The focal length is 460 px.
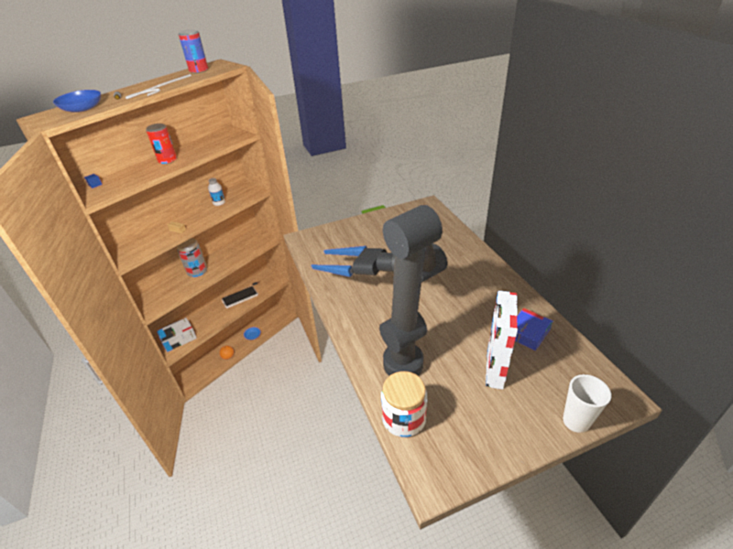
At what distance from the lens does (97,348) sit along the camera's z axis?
1327 millimetres

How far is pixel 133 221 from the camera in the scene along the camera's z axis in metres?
1.658

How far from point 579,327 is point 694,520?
0.814m

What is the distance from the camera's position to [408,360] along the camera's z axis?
94.6 centimetres

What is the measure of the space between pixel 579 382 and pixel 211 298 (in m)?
1.661

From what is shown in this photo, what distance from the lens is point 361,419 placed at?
1.889 metres

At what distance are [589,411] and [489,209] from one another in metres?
1.003

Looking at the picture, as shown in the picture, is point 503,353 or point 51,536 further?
point 51,536

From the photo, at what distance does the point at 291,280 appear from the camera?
2154 millimetres

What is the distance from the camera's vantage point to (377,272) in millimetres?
1041

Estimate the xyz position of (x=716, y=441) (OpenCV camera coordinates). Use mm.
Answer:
(1335, 637, 1738)

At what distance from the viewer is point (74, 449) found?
6.071 ft

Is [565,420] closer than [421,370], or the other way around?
[565,420]

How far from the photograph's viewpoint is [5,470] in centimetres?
160.4

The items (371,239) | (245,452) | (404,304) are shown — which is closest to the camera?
(404,304)

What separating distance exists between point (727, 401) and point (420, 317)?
2.378 feet

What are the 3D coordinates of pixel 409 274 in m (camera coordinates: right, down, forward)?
(0.072, -0.001, 0.774)
